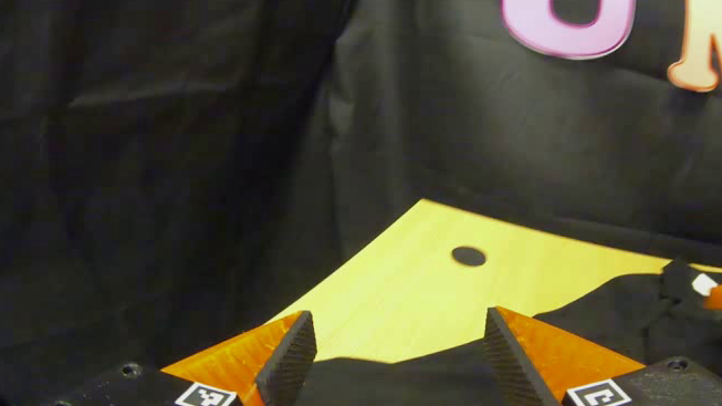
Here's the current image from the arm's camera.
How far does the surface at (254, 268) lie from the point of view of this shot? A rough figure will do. 0.71 metres
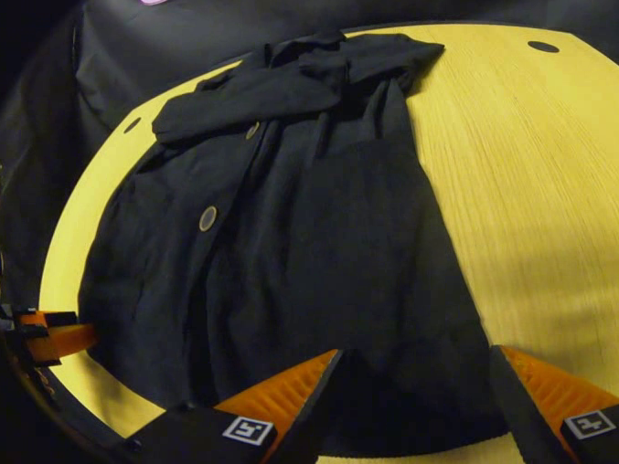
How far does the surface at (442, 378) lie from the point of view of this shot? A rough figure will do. 0.13 metres
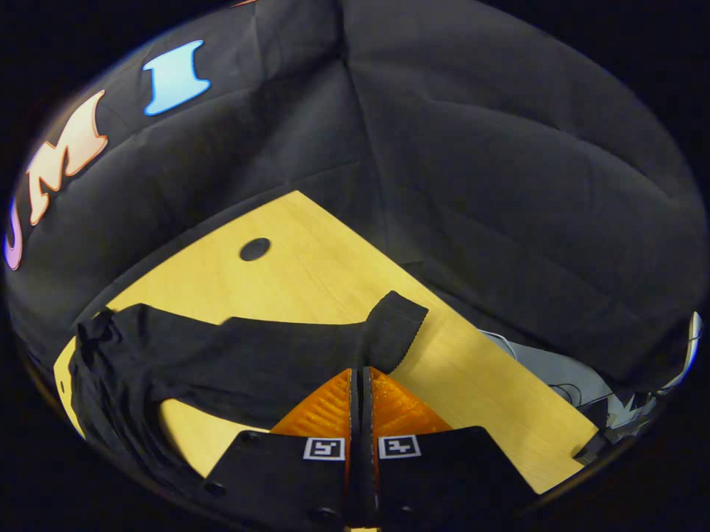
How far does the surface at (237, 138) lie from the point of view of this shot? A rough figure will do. 0.49 metres
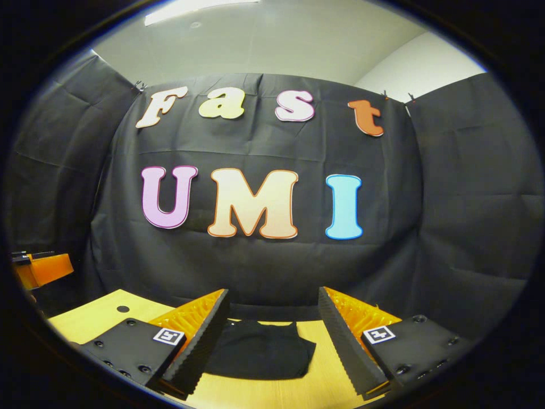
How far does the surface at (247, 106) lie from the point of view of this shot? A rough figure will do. 0.77 metres
